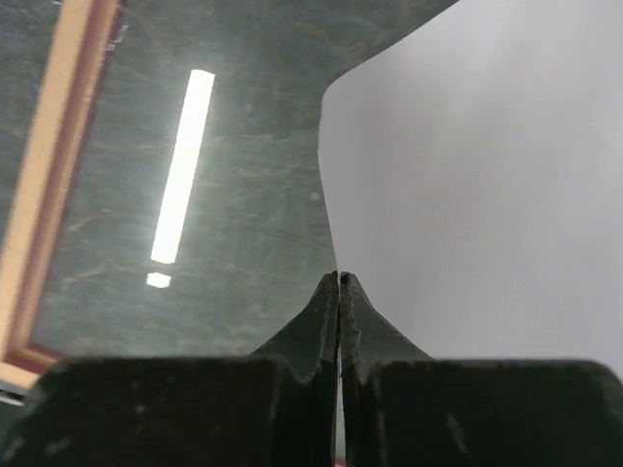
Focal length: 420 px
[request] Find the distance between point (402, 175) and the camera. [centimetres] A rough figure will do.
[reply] 27 cm
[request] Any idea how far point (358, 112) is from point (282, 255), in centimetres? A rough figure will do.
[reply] 11 cm
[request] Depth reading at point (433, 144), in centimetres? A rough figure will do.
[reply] 26 cm
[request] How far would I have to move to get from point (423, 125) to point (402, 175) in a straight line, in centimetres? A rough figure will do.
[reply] 3 cm
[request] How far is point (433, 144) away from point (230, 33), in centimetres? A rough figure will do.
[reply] 14 cm
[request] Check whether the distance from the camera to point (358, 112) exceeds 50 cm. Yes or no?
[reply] no
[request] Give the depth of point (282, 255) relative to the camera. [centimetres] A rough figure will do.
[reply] 30 cm
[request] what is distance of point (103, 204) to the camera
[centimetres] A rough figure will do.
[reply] 30 cm
